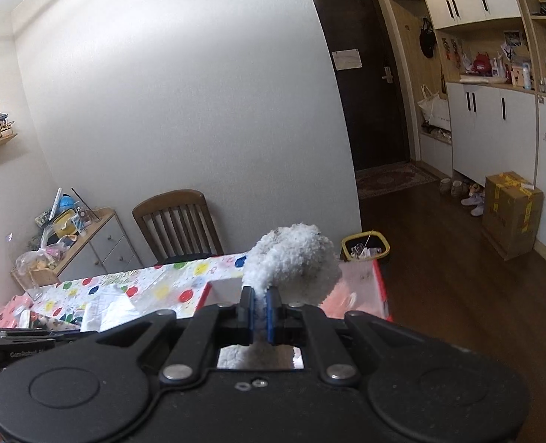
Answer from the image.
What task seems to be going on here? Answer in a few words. Moving a fluffy white item with a gripper
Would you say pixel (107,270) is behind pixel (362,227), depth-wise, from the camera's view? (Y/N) N.
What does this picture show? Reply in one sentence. A black gripper holds a fluffy white item above a red-edged container beside a table with a polka-dot cover, in a room with a wooden chair, a dark door and white cabinets.
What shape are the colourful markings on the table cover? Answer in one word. Round
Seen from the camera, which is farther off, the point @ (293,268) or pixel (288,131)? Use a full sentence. For the point @ (293,268) versus pixel (288,131), the deeper object is pixel (288,131).
